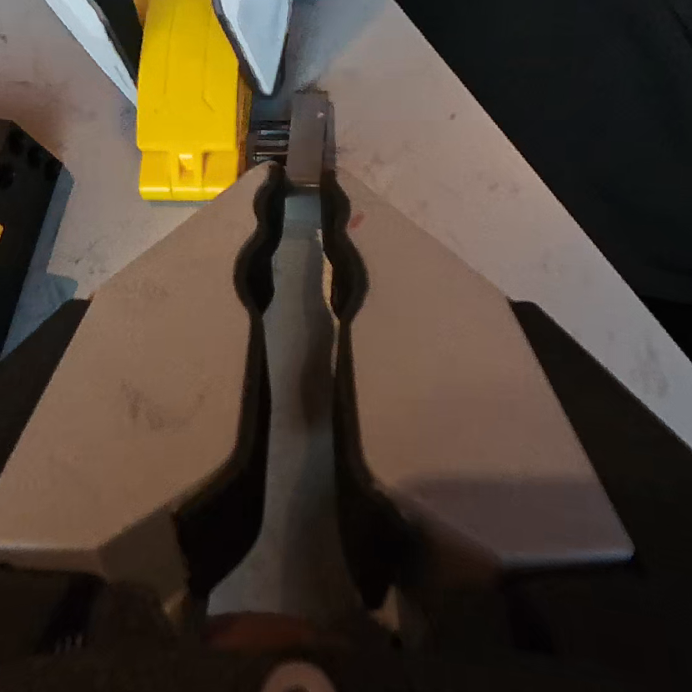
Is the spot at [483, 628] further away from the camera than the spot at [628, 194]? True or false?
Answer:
false
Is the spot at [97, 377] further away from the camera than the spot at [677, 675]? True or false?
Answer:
true
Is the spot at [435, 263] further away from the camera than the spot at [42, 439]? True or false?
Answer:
true
